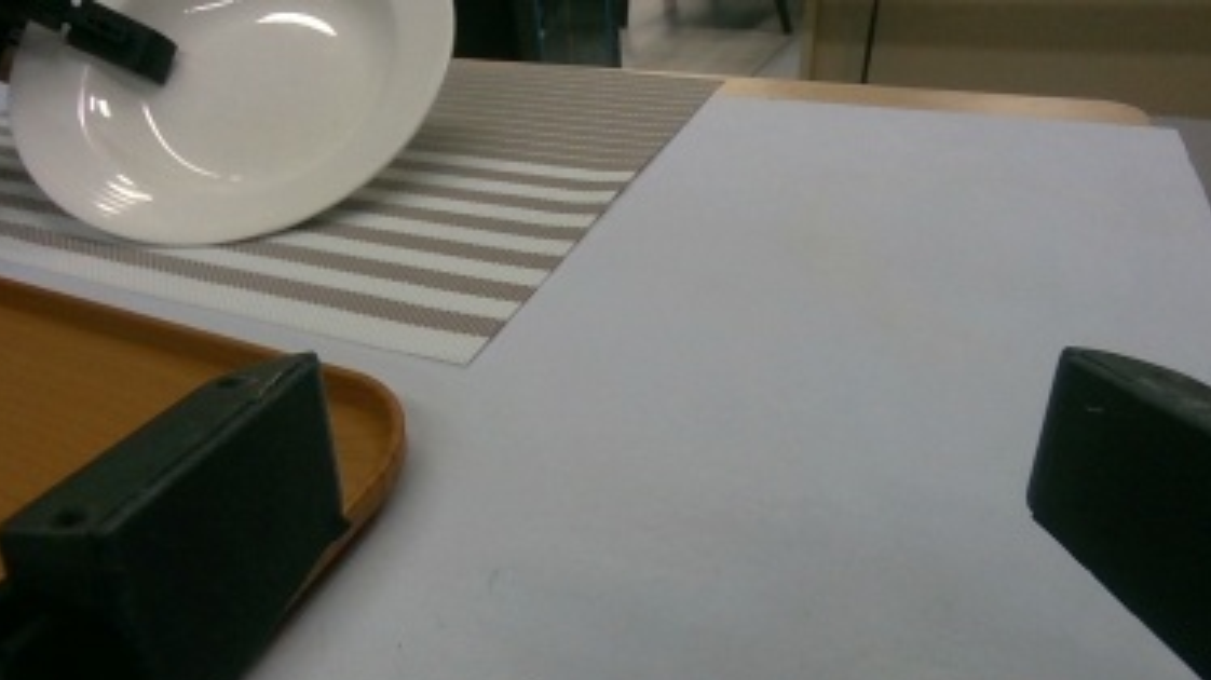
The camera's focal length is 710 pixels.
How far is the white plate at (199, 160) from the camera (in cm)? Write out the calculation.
True size ≈ 18.7 cm
Edge pixels: (11, 121), (419, 121)
Size in the image = 419 - 11 = 408 px
Distance = focal length × true size / size in the image = 710 × 18.7 / 408 = 32.5 cm
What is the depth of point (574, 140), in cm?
36.9
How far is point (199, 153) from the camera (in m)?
0.333
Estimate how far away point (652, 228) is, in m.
0.289
